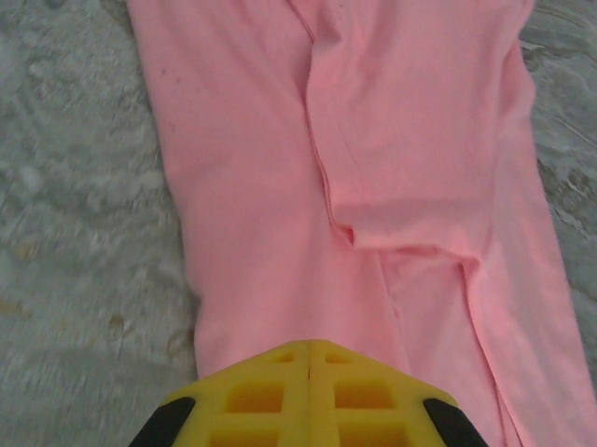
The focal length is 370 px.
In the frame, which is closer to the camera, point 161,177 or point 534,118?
point 161,177

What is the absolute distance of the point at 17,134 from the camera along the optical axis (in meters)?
0.13

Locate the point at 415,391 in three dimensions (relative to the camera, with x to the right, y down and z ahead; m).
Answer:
(0.020, 0.030, 0.065)

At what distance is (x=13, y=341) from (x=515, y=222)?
25.4 centimetres

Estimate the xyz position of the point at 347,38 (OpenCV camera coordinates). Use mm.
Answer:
(22, -93, 183)

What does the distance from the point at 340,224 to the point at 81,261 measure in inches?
4.08

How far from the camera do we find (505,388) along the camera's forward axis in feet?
0.66

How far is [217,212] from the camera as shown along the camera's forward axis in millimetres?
153

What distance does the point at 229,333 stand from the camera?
145mm

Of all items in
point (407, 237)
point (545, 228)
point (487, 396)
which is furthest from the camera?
point (545, 228)

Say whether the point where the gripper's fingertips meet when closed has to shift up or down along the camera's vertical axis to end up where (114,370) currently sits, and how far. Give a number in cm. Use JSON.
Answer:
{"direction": "down", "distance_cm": 1.8}

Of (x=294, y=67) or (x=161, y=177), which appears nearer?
(x=161, y=177)

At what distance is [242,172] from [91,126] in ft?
0.20

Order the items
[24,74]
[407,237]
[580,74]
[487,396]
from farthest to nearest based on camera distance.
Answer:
1. [580,74]
2. [487,396]
3. [407,237]
4. [24,74]

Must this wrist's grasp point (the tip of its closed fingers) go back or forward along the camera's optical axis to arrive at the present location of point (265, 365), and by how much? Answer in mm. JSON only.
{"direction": "back", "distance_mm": 17}

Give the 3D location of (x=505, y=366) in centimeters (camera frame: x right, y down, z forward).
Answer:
(11.4, 8.0, 20.4)

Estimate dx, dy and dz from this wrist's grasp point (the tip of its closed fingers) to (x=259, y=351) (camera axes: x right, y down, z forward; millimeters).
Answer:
(-19, 16, 54)

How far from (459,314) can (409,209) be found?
0.07 metres

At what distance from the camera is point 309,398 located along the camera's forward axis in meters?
0.06

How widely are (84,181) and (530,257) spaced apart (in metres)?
0.24

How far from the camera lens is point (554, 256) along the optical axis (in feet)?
0.77

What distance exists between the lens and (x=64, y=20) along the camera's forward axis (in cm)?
14.1

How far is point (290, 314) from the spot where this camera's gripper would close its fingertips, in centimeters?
6.4

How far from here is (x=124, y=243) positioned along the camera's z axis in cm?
13.8

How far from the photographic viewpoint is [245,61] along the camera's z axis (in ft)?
0.55

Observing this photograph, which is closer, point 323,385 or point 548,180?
point 323,385

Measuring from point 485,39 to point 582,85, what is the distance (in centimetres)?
12.4
